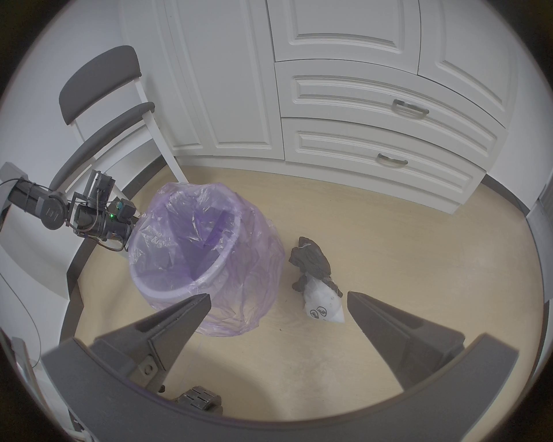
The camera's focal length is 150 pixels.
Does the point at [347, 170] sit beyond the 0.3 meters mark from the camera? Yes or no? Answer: yes
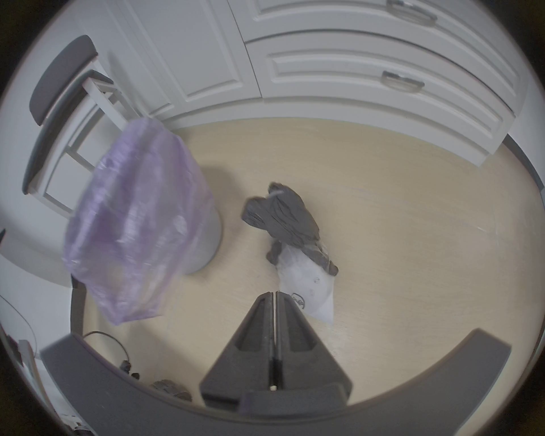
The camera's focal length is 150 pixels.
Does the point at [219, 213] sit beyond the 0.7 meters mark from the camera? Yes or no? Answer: no
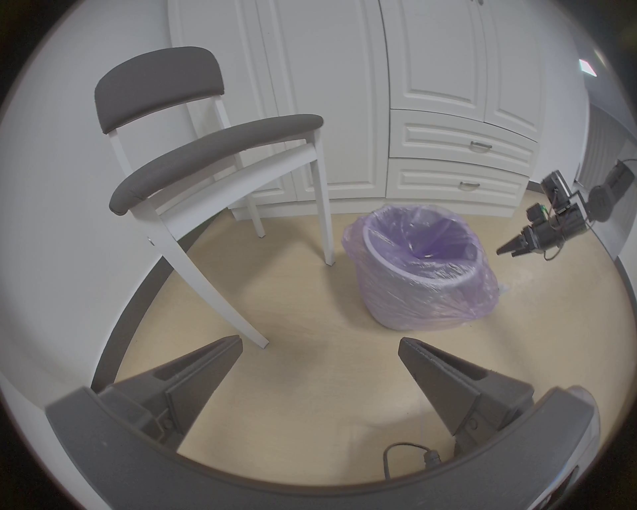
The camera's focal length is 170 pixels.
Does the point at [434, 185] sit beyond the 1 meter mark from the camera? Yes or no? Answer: no
